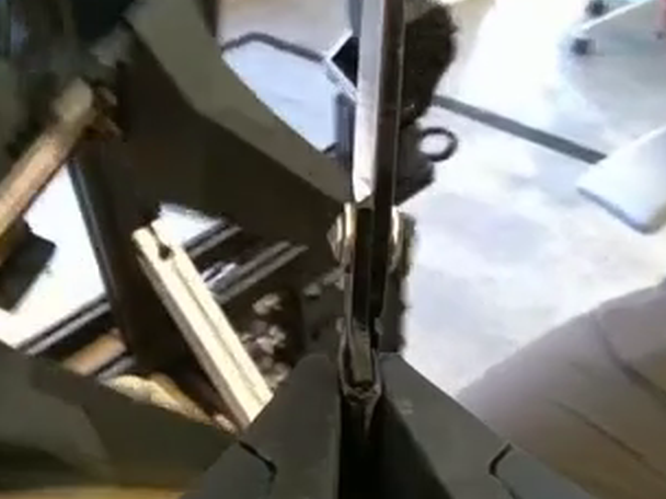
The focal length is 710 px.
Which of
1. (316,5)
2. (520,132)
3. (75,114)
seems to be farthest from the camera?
(316,5)

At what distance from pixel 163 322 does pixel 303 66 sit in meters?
2.364

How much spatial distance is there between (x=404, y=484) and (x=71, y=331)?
416 millimetres

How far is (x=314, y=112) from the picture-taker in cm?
240.5

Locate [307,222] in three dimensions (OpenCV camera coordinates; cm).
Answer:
(-0.6, -0.6, 16.7)

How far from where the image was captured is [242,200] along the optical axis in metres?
0.173

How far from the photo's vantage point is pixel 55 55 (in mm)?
166

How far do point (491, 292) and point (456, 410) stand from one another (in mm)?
1663

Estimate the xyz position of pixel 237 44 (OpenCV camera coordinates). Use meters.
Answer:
(-0.390, -0.826, 2.857)

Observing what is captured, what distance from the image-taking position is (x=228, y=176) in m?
0.168

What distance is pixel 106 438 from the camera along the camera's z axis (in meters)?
0.118

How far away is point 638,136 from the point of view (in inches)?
87.64

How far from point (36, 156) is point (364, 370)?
96 mm

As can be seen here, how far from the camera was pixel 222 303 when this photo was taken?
486mm

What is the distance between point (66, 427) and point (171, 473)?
0.065 ft

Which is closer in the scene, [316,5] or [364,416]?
[364,416]

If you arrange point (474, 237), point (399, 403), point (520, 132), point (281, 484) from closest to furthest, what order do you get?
point (281, 484) < point (399, 403) < point (474, 237) < point (520, 132)

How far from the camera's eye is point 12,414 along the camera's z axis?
114mm

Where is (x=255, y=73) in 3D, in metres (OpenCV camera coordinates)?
(-0.296, -0.658, 2.651)

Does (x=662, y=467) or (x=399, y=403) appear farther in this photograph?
(x=662, y=467)

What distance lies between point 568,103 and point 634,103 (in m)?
0.207

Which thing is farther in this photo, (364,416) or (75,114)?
(75,114)

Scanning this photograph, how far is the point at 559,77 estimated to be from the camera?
2.544 metres
